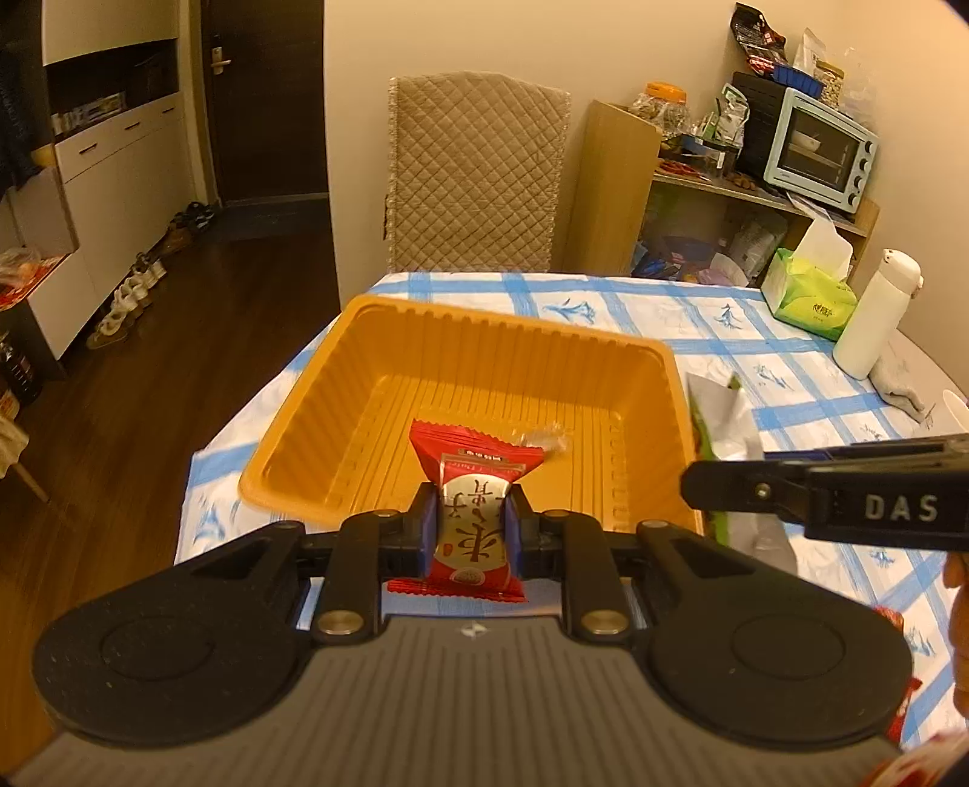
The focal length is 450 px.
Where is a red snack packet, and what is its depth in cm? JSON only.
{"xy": [472, 468], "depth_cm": 14.6}
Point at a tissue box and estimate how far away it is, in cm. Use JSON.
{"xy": [802, 296], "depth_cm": 50.2}
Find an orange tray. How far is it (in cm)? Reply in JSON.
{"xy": [334, 454], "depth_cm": 31.4}
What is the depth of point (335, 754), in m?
0.035
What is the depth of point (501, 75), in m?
0.869
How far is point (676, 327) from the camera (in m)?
0.496
